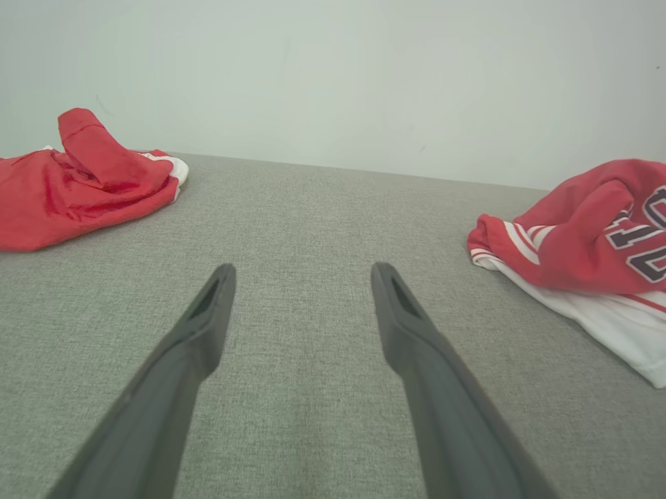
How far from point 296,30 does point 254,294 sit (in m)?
0.518

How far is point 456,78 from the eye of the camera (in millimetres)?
628

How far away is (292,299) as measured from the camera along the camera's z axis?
23.9 cm

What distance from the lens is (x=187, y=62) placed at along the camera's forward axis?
574 millimetres

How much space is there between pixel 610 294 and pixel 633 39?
621mm

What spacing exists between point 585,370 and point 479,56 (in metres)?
0.568

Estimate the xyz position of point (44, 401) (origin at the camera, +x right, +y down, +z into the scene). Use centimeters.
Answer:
(-15.4, 8.1, 15.7)

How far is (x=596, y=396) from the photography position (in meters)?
0.222

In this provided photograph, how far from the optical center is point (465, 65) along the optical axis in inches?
24.33

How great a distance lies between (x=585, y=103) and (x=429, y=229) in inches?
21.67

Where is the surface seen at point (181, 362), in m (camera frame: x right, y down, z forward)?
(-0.033, 0.025, 0.070)

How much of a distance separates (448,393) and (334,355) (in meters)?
0.148

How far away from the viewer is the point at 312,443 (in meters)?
0.170

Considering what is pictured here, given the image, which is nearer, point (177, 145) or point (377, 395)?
point (377, 395)

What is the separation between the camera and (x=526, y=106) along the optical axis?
662 mm

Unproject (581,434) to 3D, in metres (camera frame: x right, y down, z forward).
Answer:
(0.146, 0.109, 0.201)

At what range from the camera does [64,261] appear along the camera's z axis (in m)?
0.236

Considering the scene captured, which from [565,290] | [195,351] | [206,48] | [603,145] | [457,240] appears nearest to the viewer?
[195,351]

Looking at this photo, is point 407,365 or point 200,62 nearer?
point 407,365

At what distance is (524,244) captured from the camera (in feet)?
0.959

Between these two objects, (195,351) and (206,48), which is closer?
(195,351)

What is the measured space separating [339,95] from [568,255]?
0.497 m

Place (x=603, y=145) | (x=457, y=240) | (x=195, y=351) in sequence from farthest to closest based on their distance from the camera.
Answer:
1. (x=603, y=145)
2. (x=457, y=240)
3. (x=195, y=351)
